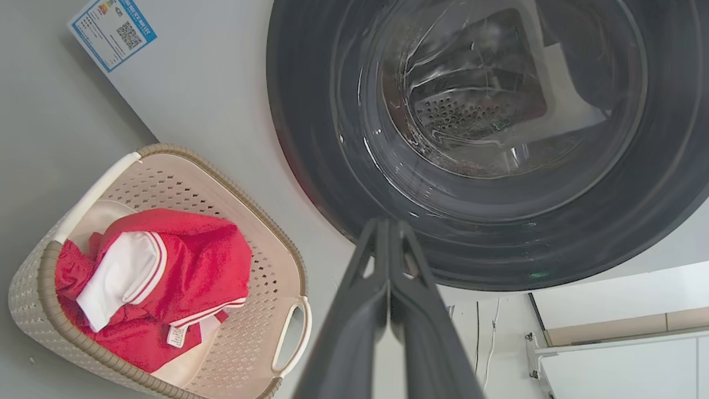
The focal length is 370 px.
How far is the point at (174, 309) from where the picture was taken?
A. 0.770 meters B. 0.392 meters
B.
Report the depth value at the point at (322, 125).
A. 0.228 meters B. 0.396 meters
B.
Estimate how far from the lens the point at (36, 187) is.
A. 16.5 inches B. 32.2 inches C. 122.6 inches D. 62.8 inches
A.
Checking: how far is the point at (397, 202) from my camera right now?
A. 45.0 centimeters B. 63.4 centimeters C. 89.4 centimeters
A.
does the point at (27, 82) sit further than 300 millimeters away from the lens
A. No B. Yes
B.
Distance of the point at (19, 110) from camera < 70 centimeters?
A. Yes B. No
A.
